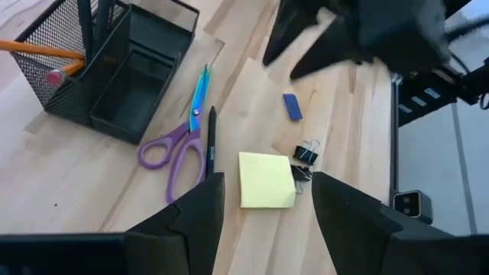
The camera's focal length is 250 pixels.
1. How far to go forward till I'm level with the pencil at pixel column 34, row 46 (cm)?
Approximately 12.2 cm
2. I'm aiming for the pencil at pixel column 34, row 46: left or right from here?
Left
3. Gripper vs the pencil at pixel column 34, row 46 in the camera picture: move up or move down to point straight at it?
Up
